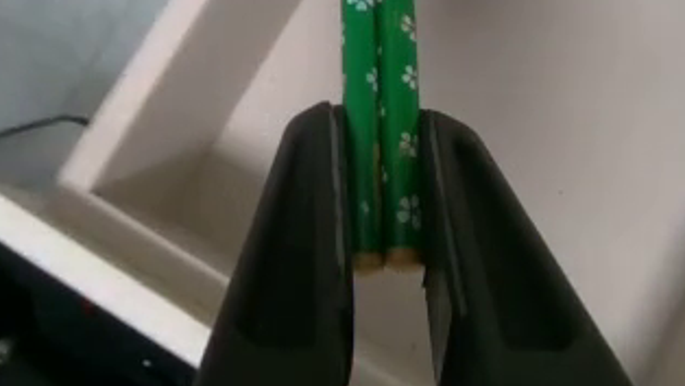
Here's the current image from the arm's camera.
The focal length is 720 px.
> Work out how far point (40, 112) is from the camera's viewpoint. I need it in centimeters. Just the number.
90.3
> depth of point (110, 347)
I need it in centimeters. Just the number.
66.9
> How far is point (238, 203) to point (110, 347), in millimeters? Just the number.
270
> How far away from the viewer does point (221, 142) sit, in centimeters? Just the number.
49.1
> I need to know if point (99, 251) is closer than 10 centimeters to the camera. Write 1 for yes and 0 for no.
0
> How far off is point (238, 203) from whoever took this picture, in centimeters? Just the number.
48.5
